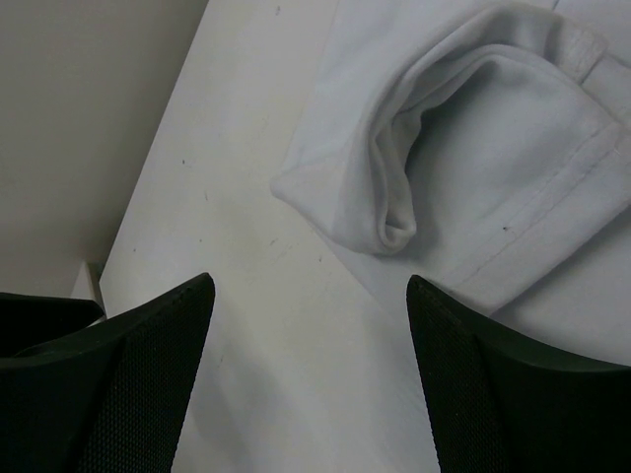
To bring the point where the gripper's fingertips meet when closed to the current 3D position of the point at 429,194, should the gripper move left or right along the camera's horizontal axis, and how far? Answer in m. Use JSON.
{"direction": "right", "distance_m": 0.046}

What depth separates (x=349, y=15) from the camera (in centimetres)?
22.7

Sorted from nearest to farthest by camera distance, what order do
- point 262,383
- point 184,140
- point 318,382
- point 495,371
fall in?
point 495,371, point 318,382, point 262,383, point 184,140

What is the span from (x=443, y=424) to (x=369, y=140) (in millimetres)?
87

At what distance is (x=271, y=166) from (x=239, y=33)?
15.9 cm

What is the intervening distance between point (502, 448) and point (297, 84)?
0.866ft

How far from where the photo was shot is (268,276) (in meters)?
0.27

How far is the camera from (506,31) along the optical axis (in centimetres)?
11.9

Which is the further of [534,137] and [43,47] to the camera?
[43,47]

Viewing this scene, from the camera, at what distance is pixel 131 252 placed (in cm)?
46.6

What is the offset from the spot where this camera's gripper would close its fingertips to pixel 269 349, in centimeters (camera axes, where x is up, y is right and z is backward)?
(-5.8, -3.0, -10.7)

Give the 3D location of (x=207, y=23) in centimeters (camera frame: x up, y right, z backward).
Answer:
(22.8, -12.6, -41.5)

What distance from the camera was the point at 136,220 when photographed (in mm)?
472

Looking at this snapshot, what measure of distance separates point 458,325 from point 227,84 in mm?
335

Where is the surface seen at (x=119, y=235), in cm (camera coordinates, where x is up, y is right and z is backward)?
(-0.2, -26.9, -50.7)

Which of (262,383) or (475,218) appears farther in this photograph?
(262,383)

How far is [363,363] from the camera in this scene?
20.1 centimetres

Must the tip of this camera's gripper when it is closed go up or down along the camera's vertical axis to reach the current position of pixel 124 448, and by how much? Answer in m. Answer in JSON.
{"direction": "down", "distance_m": 0.028}

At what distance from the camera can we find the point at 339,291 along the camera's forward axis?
0.22 metres

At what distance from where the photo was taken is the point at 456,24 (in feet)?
0.39

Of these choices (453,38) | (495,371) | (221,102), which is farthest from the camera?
(221,102)

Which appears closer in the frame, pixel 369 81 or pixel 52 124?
pixel 369 81

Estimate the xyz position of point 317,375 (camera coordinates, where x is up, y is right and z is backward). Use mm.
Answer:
(-82, -4, -222)

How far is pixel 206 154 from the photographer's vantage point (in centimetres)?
36.6

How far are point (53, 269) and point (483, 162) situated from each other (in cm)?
62.8

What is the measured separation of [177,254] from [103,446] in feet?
1.04

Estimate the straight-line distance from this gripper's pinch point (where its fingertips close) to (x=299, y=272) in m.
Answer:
0.10
